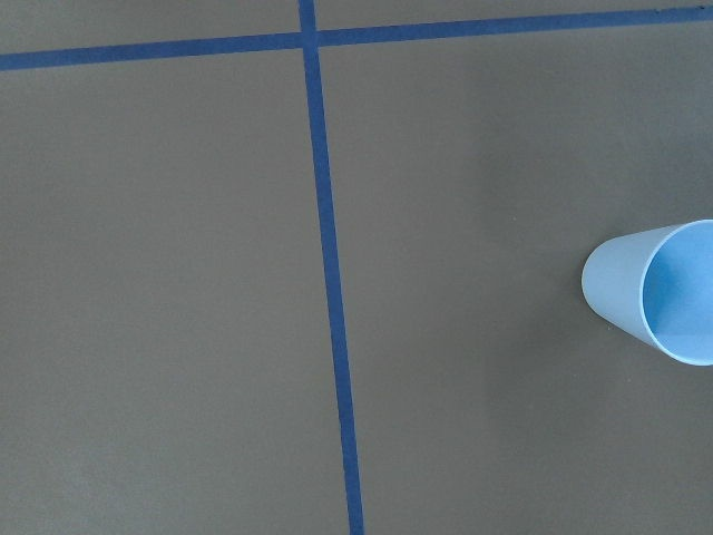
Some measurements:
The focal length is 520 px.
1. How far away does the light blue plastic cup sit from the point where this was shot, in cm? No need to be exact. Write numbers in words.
thirty-five centimetres
